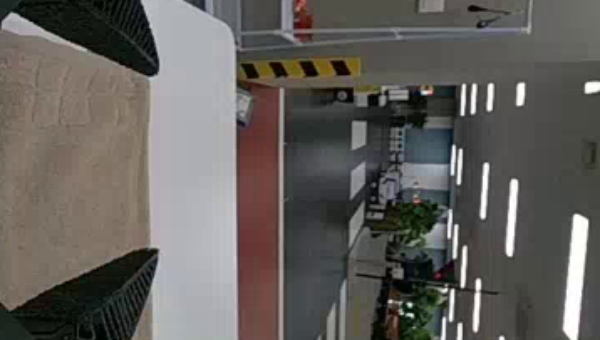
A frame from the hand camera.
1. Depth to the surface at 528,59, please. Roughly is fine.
approximately 1.7 meters
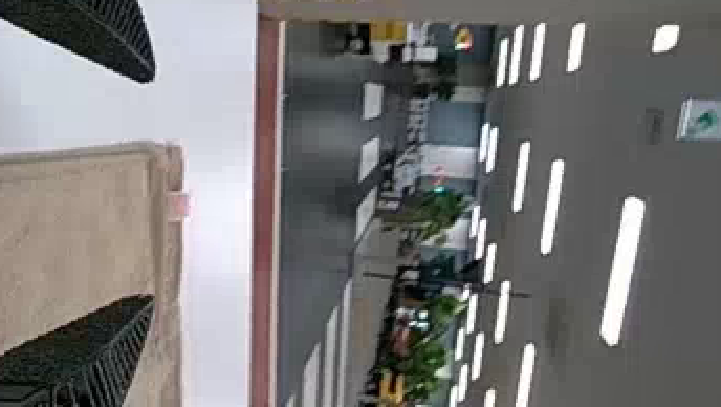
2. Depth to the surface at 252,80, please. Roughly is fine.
approximately 0.5 meters
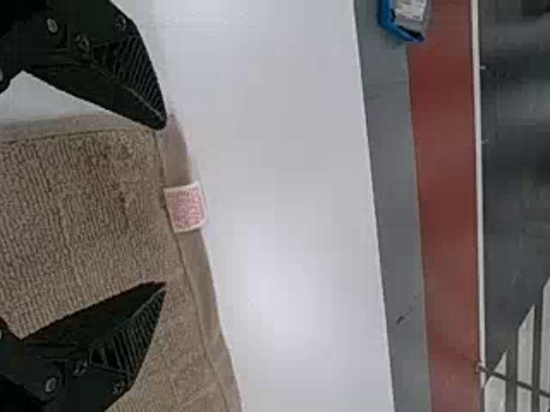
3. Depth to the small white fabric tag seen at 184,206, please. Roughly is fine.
approximately 0.2 meters
